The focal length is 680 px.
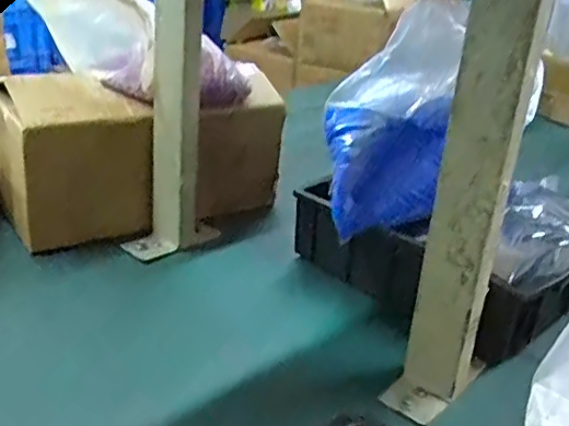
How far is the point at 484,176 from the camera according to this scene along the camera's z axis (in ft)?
1.64

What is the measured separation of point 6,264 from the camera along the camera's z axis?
737 mm

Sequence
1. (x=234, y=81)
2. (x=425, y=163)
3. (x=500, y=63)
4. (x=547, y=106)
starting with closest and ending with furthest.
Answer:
(x=500, y=63) < (x=425, y=163) < (x=234, y=81) < (x=547, y=106)

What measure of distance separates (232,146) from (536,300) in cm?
39.5

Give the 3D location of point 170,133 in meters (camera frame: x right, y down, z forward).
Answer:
(-0.127, -0.088, 0.749)

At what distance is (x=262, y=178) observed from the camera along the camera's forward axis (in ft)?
2.91

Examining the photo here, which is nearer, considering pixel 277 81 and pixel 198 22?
pixel 198 22

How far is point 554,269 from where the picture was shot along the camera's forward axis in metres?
0.62

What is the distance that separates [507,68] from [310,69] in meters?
1.57

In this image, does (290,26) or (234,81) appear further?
(290,26)

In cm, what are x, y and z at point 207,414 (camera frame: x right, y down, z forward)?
(-5.7, 15.0, 50.1)

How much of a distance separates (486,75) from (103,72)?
477 millimetres

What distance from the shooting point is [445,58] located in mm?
740

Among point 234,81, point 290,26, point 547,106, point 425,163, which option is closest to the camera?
point 425,163

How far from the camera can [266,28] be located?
2.08 metres

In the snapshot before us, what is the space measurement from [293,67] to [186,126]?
4.512 feet

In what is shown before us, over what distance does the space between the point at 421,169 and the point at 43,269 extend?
413 mm

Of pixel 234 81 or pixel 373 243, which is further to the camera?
pixel 234 81

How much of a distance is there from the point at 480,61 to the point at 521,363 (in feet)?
1.05

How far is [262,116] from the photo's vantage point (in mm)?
845

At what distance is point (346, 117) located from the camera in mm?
766

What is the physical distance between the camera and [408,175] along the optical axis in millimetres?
678

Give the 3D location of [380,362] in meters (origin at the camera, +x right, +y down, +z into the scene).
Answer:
(0.085, 0.133, 0.601)
